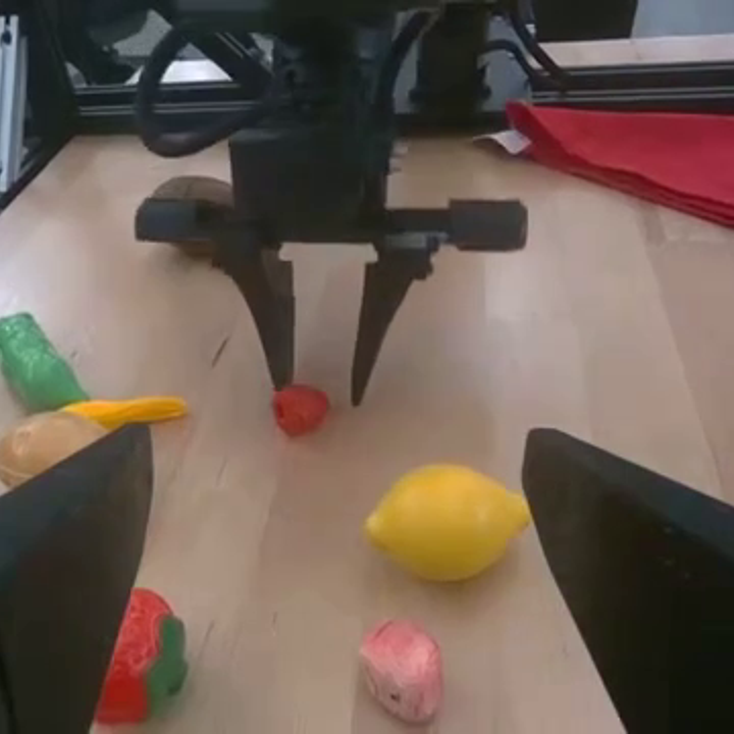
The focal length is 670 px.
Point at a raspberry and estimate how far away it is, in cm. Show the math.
Pixel: (302, 410)
Edges: (274, 409), (327, 409)
Size in pixels = 327 - 274 = 53 px
Physical size: about 2.6 cm
Distance from the camera = focal length * physical size / size in pixels = 670 * 2.6 / 53 = 32.9 cm
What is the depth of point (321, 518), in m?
0.288
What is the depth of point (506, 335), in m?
0.359
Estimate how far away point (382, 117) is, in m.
0.277
